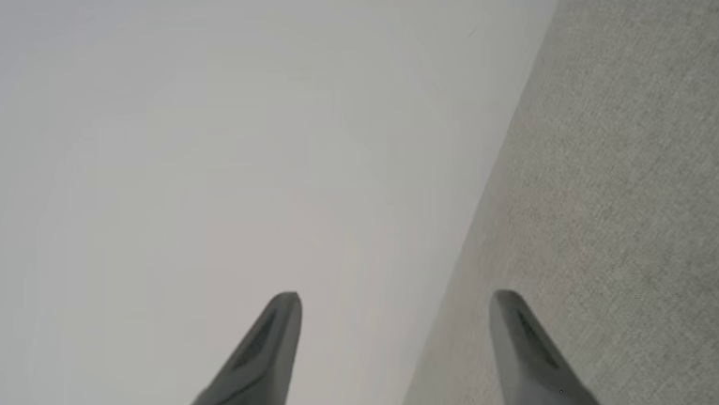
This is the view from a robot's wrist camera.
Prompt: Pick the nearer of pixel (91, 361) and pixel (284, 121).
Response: Pixel (284, 121)

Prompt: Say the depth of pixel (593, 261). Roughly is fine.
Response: 22 cm

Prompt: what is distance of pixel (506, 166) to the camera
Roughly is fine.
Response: 37 cm

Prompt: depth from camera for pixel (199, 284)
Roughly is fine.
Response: 65 cm

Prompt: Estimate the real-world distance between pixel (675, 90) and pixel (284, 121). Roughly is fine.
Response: 42 cm

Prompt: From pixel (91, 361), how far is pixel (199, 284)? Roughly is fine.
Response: 23 cm

